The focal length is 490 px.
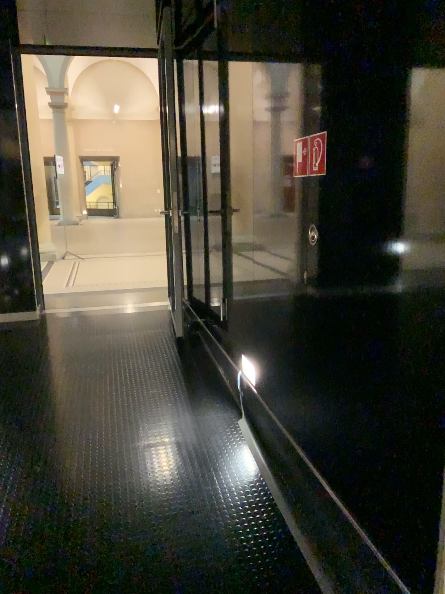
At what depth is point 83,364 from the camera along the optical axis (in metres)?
3.82

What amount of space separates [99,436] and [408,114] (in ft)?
7.58

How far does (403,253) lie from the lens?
133cm

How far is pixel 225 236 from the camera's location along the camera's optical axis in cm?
407

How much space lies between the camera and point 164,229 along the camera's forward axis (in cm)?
463

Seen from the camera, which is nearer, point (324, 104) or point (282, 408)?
point (324, 104)

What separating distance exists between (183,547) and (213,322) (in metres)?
2.36

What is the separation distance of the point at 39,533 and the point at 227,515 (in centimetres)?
80

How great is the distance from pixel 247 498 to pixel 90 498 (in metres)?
0.73

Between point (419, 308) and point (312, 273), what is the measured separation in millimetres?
642

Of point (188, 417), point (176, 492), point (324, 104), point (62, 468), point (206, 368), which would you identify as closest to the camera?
point (324, 104)

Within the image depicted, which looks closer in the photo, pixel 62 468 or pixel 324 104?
pixel 324 104

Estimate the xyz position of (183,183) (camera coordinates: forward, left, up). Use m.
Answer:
(4.52, 0.35, 0.98)

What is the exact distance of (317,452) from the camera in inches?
81.7

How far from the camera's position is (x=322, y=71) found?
5.64 feet

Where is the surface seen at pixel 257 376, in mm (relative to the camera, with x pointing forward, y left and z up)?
(2889, -209, -499)

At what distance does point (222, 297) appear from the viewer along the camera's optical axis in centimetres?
421

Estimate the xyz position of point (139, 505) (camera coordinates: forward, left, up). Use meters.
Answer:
(2.24, 0.37, -0.98)

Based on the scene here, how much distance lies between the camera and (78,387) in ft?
11.1

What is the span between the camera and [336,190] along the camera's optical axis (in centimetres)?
168

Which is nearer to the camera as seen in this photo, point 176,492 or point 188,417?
point 176,492

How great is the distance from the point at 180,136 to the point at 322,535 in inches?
138

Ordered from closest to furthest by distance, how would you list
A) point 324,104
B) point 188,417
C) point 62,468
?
point 324,104
point 62,468
point 188,417
